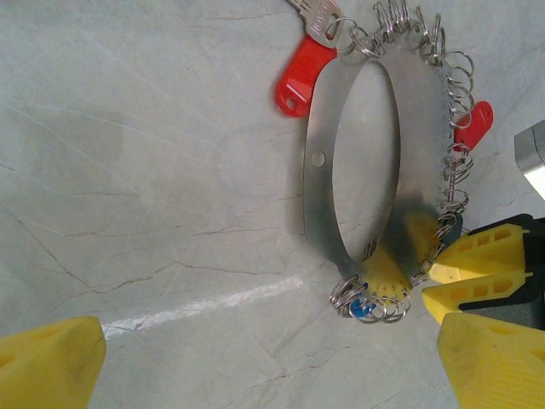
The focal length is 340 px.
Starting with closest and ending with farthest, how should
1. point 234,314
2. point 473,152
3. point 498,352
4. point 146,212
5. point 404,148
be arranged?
point 498,352
point 146,212
point 234,314
point 404,148
point 473,152

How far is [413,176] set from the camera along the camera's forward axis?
0.729 ft

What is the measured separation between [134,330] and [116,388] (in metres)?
0.029

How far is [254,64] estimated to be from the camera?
0.522 ft

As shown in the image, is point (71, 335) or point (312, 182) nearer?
point (71, 335)

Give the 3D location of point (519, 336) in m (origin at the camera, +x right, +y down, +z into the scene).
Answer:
(0.056, 0.029, 0.074)

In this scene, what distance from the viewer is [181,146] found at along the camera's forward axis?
150 millimetres

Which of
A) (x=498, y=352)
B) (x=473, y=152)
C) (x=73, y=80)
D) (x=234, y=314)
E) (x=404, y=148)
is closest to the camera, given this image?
(x=498, y=352)

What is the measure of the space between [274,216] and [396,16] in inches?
5.40

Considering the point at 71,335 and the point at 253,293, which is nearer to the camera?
the point at 71,335

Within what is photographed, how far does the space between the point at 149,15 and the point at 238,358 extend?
6.77 inches

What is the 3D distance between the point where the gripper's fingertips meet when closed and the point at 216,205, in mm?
82

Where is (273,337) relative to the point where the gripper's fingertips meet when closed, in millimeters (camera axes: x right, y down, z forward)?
(3, 41, 101)

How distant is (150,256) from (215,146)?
0.059m

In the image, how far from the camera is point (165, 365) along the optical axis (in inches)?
6.48

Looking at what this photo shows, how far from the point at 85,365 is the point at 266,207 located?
4.30 inches

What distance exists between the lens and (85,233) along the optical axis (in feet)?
0.452

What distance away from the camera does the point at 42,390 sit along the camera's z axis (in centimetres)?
7.0

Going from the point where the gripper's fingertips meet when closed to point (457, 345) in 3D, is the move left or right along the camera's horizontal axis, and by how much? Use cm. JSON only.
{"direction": "right", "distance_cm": 4.8}

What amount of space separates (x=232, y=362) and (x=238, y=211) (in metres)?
0.085

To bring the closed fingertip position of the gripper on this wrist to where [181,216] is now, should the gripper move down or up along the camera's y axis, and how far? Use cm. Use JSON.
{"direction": "up", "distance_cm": 3.0}

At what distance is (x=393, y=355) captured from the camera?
25.0cm

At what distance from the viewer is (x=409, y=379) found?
0.265 metres

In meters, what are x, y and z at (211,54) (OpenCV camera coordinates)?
(-0.025, -0.067, 0.149)

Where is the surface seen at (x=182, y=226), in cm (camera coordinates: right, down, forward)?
(-4.0, 1.0, 15.7)

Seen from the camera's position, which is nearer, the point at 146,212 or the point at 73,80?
the point at 73,80

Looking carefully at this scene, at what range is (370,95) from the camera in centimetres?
19.5
